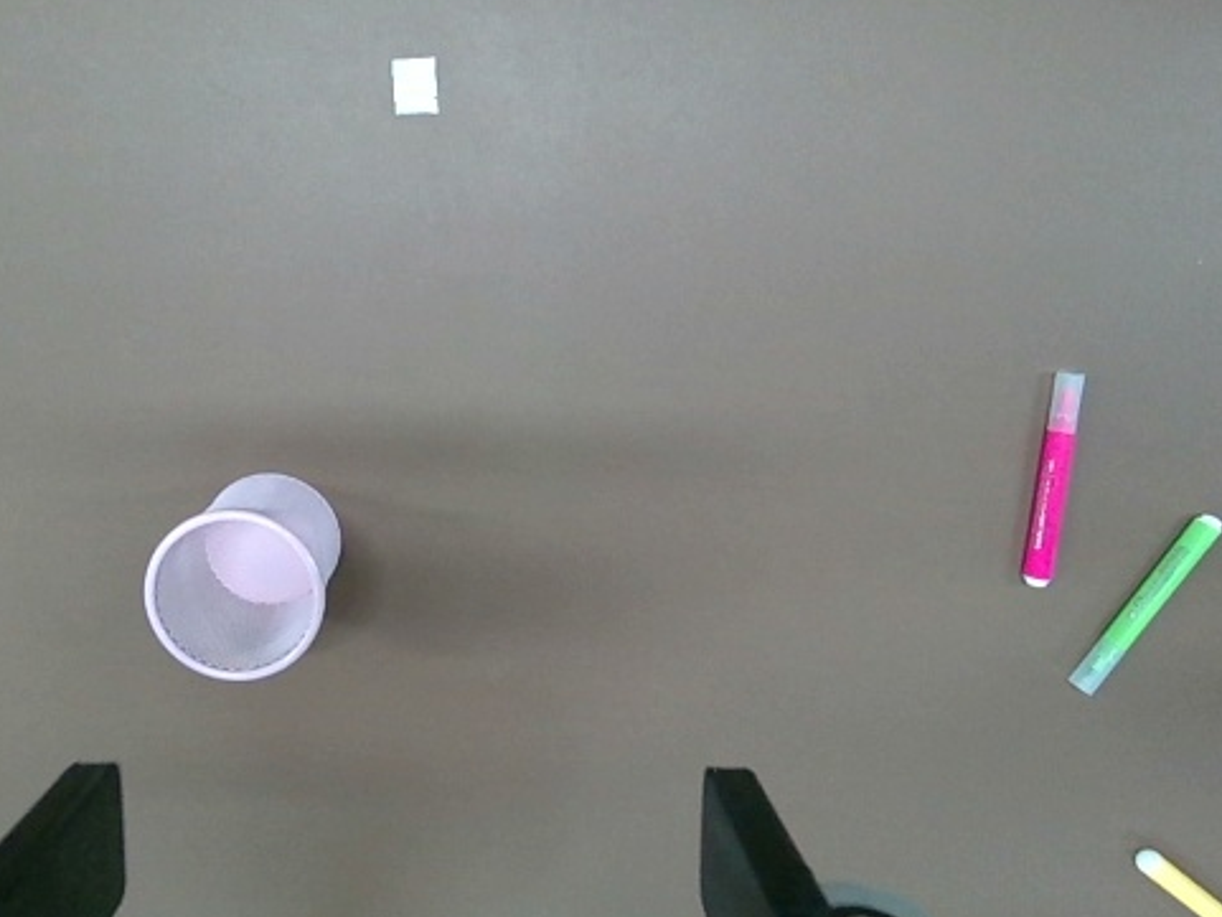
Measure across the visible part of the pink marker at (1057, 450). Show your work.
True span ≈ 13.1 cm
Opposite edges: (1035, 586), (1070, 373)
Span in the image = √((1070 - 1035)² + (586 - 373)²) = 216 px
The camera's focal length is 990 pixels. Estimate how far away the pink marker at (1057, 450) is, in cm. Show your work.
Distance from the camera = focal length · true span / span in the image = 990 · 13.1 / 216 = 60.0 cm
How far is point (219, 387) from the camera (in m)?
0.575
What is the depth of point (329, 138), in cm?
55.0
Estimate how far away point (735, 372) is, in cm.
57.8
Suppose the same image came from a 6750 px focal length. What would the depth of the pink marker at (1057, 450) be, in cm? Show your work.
Distance from the camera = focal length · true span / span in the image = 6750 · 13.1 / 216 = 409.4 cm
